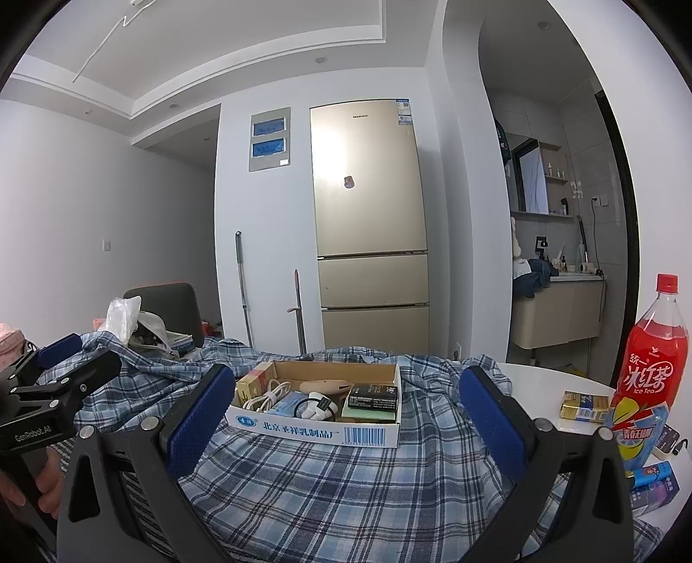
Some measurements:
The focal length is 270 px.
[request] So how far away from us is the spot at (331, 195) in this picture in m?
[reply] 1.21 metres
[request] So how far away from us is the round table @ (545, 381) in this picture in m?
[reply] 0.36 metres
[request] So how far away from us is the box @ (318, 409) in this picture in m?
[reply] 0.34 metres
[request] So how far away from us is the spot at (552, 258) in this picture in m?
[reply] 1.51 metres
